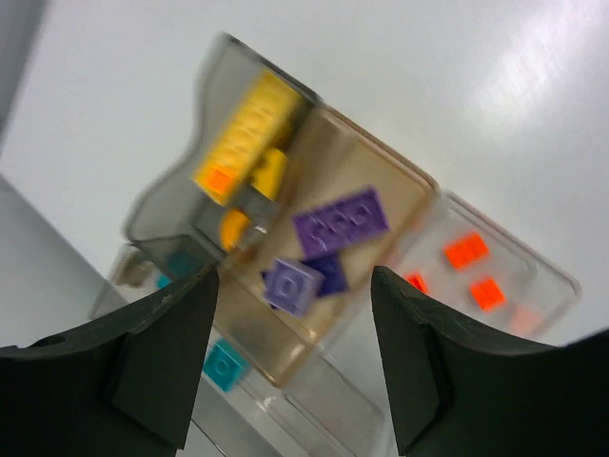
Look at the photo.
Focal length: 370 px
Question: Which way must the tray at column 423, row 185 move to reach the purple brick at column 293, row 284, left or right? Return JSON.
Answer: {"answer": "left"}

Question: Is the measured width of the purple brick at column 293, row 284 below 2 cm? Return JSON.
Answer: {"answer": false}

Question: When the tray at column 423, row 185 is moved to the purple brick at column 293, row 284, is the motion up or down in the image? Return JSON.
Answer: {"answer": "down"}

